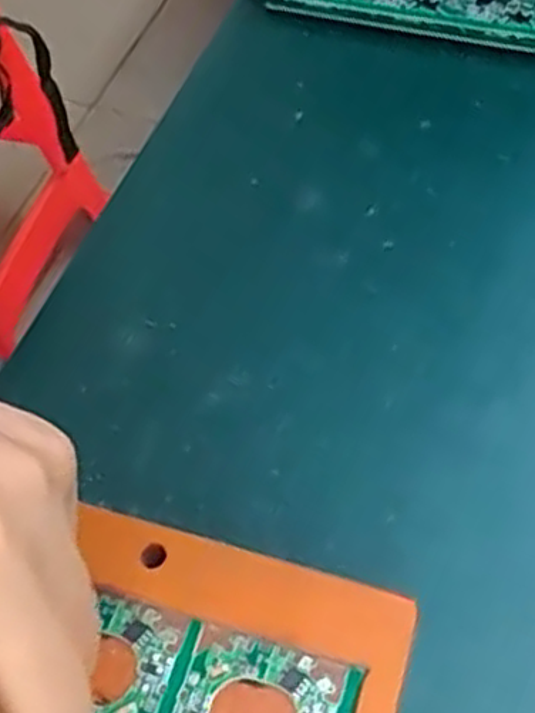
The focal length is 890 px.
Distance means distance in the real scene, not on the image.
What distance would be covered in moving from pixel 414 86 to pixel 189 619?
8.03 inches

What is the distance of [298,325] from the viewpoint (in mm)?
268

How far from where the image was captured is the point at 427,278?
0.276 meters

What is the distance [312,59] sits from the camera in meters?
0.329

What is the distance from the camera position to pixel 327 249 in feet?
0.930

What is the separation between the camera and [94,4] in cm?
157.4

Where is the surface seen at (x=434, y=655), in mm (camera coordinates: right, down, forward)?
(41, 73, 220)

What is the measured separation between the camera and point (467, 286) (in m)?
0.274

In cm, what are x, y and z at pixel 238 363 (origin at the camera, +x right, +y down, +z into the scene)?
(-0.8, 0.2, 26.3)

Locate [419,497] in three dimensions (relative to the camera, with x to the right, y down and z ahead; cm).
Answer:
(4.1, 3.8, 24.0)

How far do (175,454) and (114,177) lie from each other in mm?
1033

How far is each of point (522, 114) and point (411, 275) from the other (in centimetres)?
8.1

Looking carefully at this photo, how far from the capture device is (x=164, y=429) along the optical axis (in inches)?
10.03

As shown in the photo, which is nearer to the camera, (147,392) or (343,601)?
(343,601)

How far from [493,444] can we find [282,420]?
0.060 m

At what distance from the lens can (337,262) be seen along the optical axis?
281 mm

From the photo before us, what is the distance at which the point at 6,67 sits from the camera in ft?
3.078

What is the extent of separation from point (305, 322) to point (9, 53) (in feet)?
2.579

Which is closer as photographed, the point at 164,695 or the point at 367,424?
the point at 164,695

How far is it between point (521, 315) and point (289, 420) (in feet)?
0.260
